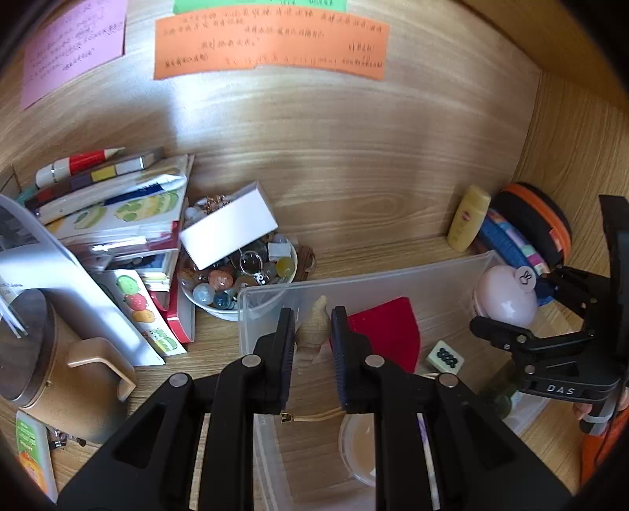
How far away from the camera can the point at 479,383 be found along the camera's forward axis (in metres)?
0.176

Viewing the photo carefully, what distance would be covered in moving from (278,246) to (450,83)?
0.270m

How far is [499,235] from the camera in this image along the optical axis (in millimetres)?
272

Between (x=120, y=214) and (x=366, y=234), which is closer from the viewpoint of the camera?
(x=120, y=214)

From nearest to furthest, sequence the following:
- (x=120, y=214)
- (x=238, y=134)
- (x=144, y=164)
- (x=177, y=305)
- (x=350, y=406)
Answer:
(x=350, y=406) → (x=120, y=214) → (x=144, y=164) → (x=177, y=305) → (x=238, y=134)

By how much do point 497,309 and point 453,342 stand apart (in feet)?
0.310

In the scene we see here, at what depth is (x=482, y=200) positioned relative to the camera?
0.267 meters

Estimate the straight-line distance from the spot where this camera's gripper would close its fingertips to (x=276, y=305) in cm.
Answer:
5.6

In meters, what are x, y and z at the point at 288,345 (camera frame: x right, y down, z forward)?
(-0.010, 0.036, 0.089)

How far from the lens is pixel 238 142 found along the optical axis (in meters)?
0.194

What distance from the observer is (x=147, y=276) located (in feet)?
0.422

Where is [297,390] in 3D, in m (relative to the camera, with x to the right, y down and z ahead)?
(-0.014, 0.112, 0.176)

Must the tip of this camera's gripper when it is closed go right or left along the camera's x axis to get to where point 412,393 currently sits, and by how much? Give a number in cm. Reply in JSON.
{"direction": "right", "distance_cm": 2.9}

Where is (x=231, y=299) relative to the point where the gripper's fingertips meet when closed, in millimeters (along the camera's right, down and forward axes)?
(-63, 0, 46)

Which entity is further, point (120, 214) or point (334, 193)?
point (334, 193)

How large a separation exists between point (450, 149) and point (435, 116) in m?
0.057

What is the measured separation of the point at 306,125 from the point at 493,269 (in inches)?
8.09

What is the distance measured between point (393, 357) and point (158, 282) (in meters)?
0.181

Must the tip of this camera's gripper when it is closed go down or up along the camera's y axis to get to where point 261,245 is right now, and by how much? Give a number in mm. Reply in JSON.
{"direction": "up", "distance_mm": 43}

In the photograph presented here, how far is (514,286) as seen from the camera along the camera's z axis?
0.446ft

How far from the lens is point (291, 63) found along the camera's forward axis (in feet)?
0.515

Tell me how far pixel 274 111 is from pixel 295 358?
0.194m

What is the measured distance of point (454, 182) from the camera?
297mm

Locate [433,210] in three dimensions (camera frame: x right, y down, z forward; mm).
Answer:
(176, -64, 322)

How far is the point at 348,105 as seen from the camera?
0.197 metres

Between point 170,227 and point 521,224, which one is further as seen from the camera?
point 521,224

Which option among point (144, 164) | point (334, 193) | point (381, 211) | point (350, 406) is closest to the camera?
point (350, 406)
